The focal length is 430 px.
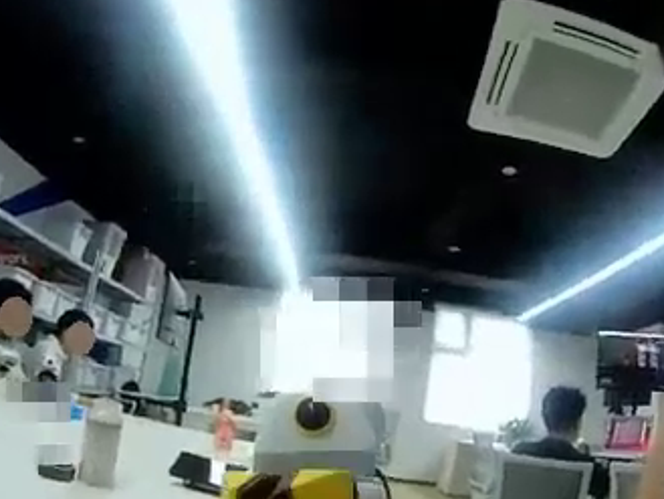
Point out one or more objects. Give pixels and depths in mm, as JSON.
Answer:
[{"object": "bottle", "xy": [99, 439], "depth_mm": 641}]

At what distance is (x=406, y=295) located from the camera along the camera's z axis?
5273 mm

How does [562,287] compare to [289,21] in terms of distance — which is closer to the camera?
[289,21]

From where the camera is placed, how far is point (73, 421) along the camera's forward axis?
1.23 m

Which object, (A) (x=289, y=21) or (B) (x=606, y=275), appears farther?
(B) (x=606, y=275)

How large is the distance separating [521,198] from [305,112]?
1.77 metres

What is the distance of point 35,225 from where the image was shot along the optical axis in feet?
10.50

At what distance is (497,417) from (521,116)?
12.636 ft

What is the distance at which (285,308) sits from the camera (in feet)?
17.11

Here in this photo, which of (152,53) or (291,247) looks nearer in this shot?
(152,53)

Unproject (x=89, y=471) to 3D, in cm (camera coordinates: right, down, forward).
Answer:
(-44.5, 39.9, 61.5)

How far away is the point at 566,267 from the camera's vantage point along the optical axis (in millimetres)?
4149

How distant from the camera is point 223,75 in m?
2.15

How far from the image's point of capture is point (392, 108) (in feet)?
8.02

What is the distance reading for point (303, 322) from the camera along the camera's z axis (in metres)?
5.12

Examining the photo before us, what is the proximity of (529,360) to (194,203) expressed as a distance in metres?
4.40

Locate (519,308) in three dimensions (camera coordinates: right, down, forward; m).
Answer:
(2.480, 0.681, 5.189)

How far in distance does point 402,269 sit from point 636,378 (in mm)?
3065
